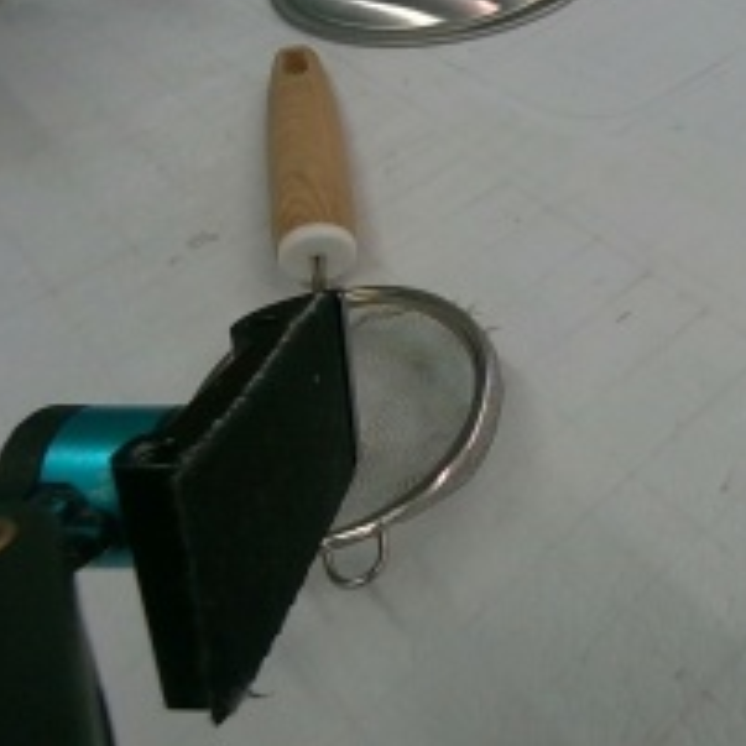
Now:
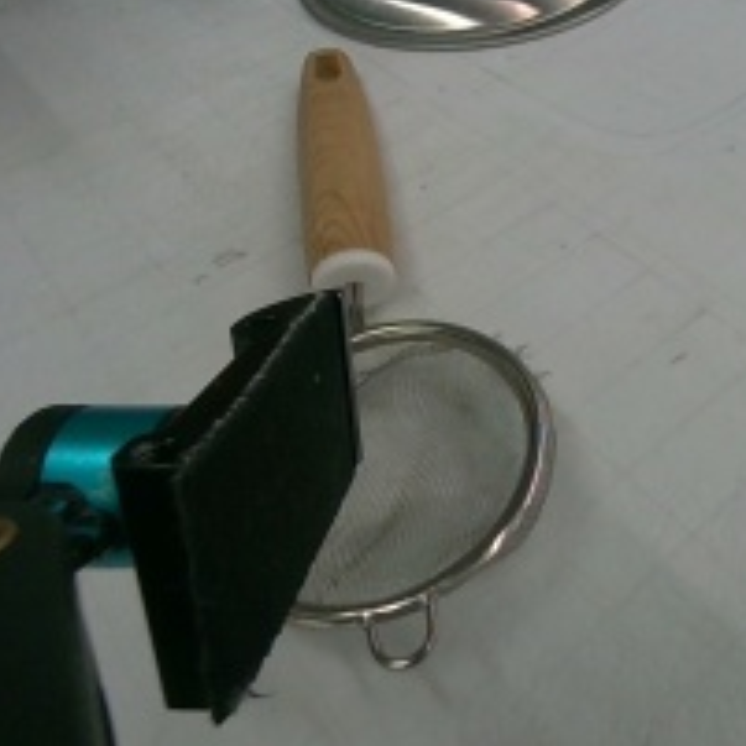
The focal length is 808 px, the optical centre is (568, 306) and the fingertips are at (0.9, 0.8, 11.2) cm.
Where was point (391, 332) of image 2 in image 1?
[352, 296]
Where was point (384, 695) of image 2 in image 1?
[343, 620]
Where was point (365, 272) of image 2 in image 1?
[328, 245]
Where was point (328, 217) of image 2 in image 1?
[292, 195]
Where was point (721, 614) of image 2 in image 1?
[658, 540]
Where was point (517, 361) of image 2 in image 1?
[469, 320]
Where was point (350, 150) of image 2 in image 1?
[316, 137]
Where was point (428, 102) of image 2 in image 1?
[392, 93]
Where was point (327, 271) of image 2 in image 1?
[292, 244]
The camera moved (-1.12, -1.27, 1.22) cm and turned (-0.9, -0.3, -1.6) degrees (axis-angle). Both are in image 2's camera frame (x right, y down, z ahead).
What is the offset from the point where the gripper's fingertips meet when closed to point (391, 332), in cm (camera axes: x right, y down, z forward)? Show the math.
Match in image 1: (352, 296)
Lens distortion: small
Without the rotation = (352, 296) rotated by (0.9, 0.3, 1.6) degrees = (357, 277)
Shift in y = 277 - 332 = -55 px
Pixels from centre = 277 - 306 = -29 px
Depth = (focal length × move down - pixels from centre × move ahead) / shift = (808 × (-1.27) - (-29) × 1.22) / (-55) = (-1026.16 - (-35.38)) / (-55) = -990.78 / (-55) = 18.0 cm
Right of the camera = (x - centre x) × depth / focal length = (391 - 568) × 18.0 / 808 = -3.9 cm
Down from the camera = (y - centre y) × depth / focal length = (332 - 306) × 18.0 / 808 = 0.6 cm
Offset = (right, down, depth) - fingertips = (-3.9, 0.6, 18.0) - (0.9, 0.8, 11.2) = (-4.8, -0.2, 6.8) cm
Would the fingertips close on that exact spot? no
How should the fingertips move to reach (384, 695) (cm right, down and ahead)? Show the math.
Match in image 1: (343, 620)
Lens distortion: small
Without the rotation = (343, 620) rotated by (0.9, 0.3, 1.6) degrees = (340, 599)
Shift in y = 599 - 695 = -96 px
Pixels from centre = 599 - 306 = 293 px
Depth = (focal length × move down - pixels from centre × move ahead) / shift = (808 × (-1.27) - 293 × 1.22) / (-96) = (-1026.16 - 357.46) / (-96) = -1383.62 / (-96) = 14.4 cm
Right of the camera = (x - centre x) × depth / focal length = (384 - 568) × 14.4 / 808 = -3.3 cm
Down from the camera = (y - centre y) × depth / focal length = (695 - 306) × 14.4 / 808 = 6.9 cm
Offset = (right, down, depth) - fingertips = (-3.3, 6.9, 14.4) - (0.9, 0.8, 11.2) = (-4.2, 6.1, 3.2) cm
Would the fingertips close on that exact spot? no
